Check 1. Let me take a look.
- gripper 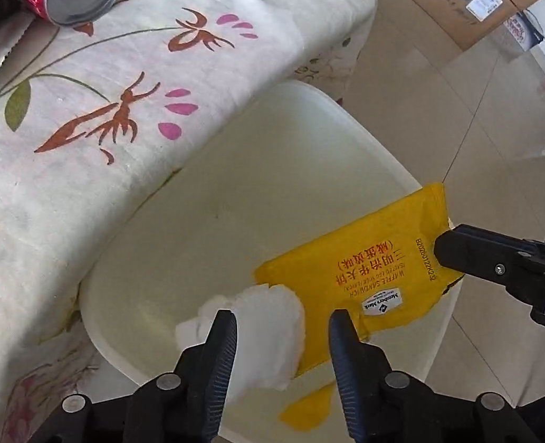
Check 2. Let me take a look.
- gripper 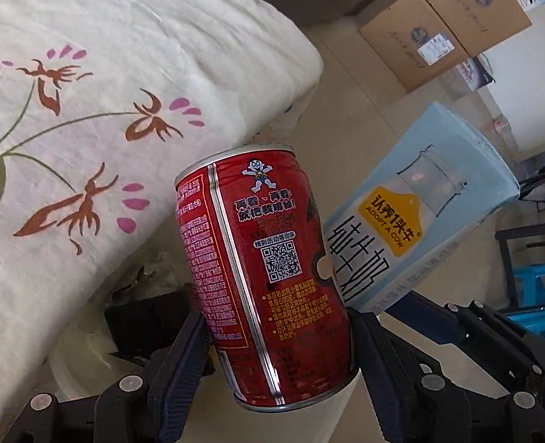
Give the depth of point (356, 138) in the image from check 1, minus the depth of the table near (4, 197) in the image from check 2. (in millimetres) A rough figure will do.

126

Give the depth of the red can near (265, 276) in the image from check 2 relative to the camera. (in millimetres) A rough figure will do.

85

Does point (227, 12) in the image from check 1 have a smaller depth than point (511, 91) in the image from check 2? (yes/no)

yes

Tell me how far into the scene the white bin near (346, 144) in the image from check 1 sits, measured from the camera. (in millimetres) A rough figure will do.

251

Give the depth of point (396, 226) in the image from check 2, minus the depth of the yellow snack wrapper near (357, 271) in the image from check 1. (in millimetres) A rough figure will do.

-56

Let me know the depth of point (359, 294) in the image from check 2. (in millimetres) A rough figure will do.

118

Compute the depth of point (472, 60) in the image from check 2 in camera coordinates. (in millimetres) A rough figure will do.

1753

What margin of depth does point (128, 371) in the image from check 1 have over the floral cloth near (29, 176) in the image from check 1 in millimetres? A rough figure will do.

43

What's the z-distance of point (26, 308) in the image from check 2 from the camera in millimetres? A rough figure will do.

107

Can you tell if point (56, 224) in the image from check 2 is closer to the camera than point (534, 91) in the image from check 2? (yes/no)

yes

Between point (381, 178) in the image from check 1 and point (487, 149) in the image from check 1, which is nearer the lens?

point (381, 178) in the image from check 1

